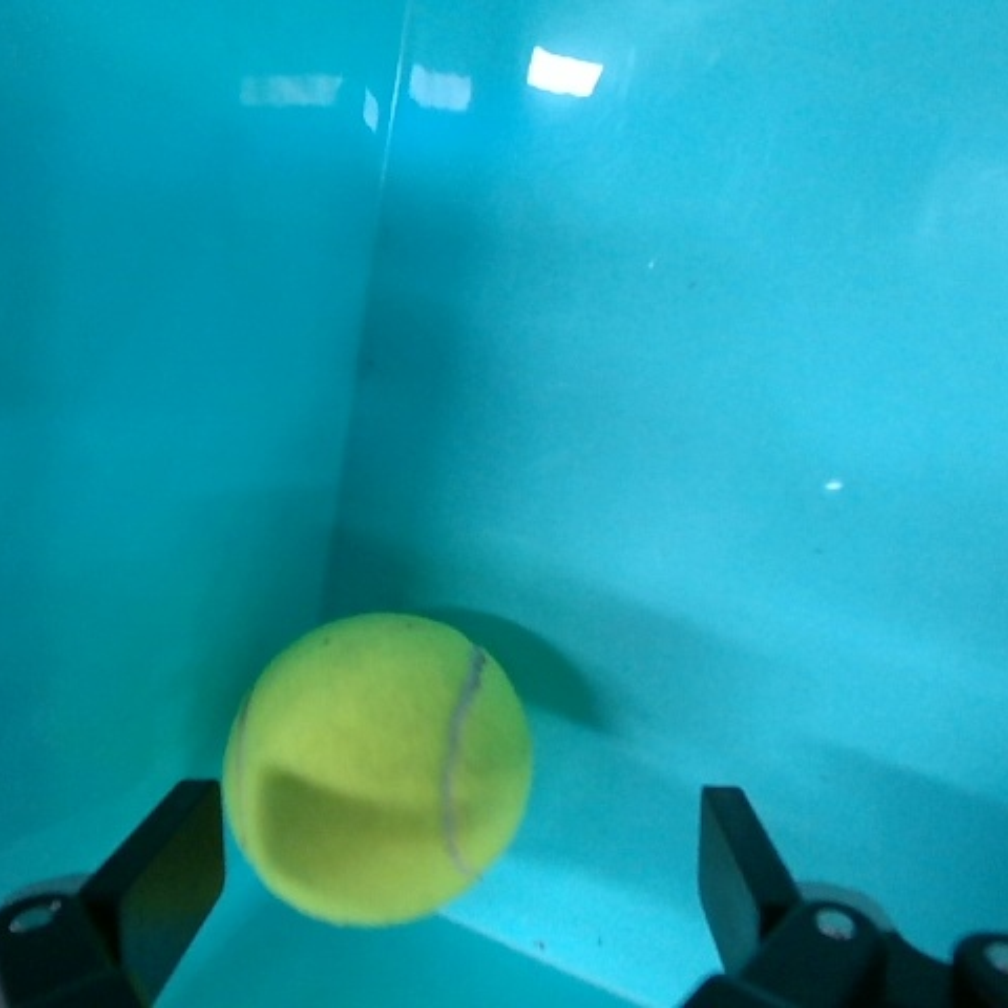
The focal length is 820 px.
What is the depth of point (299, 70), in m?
0.139
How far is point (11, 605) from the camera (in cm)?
12.6
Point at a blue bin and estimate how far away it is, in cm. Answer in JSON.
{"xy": [719, 355], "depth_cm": 16.0}
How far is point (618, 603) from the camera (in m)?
0.182
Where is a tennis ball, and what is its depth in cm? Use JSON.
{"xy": [379, 746], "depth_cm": 15.9}
